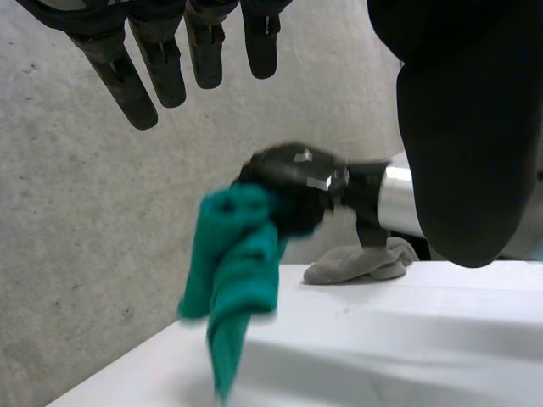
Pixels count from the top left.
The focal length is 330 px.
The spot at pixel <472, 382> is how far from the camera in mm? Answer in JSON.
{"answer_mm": 377}

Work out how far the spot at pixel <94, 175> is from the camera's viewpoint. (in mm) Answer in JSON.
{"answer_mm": 670}

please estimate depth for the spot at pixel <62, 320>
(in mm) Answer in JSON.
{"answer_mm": 600}

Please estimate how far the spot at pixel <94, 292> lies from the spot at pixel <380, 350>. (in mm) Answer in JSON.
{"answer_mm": 534}

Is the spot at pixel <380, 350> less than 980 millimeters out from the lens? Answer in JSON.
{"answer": true}

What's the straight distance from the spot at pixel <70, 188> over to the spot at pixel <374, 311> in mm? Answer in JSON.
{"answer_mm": 608}

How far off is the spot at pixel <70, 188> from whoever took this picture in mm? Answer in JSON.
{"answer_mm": 633}

